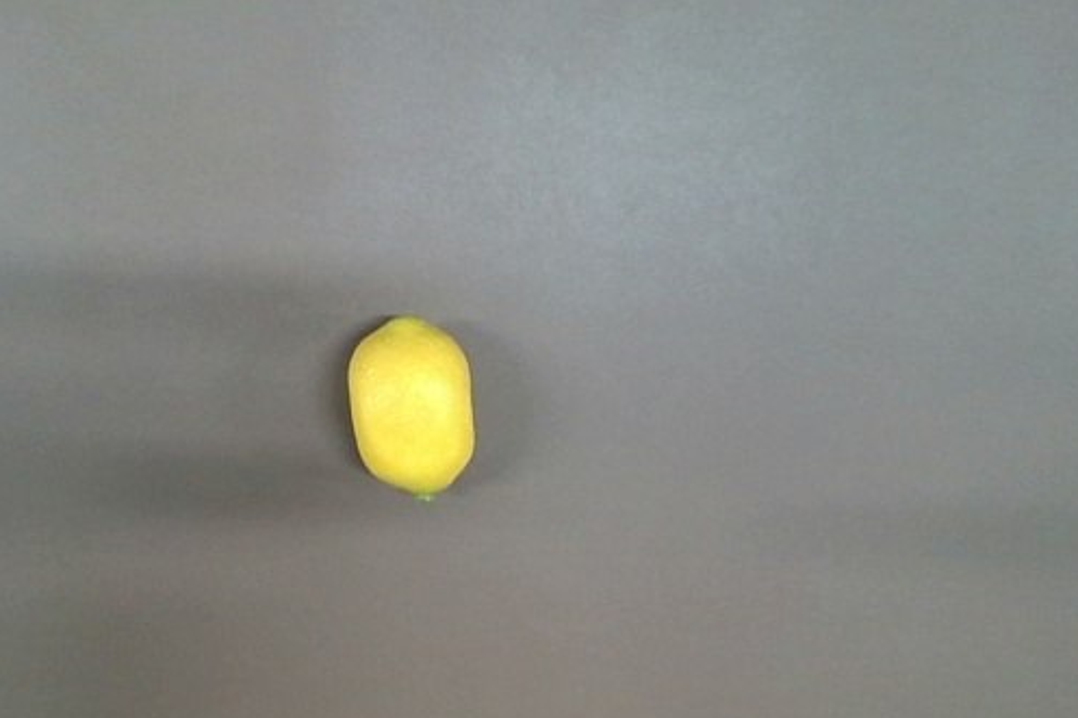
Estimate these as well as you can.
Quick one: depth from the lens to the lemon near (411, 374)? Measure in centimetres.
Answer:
38.3 cm from the camera.
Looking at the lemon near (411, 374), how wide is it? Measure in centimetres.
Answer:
It's about 5.6 cm across.
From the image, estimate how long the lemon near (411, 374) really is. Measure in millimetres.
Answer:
My estimate is 88 mm.
